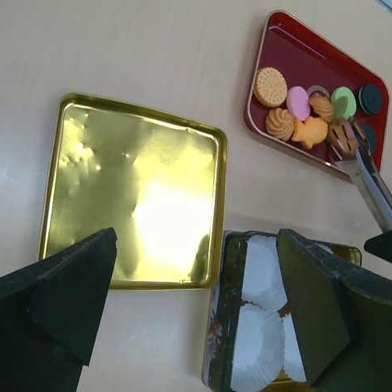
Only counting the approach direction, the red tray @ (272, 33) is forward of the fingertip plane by three hundred forty-two millimetres.
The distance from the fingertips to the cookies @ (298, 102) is three hundred fourteen millimetres.
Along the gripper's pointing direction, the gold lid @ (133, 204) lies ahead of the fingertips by one hundred fourteen millimetres.
